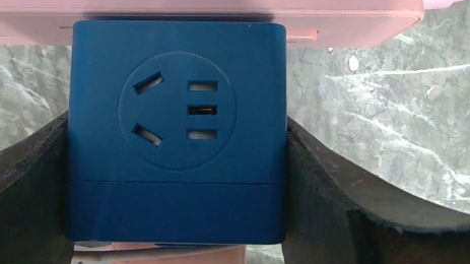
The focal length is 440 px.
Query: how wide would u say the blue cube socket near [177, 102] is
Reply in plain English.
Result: It measures about 0.056 m.
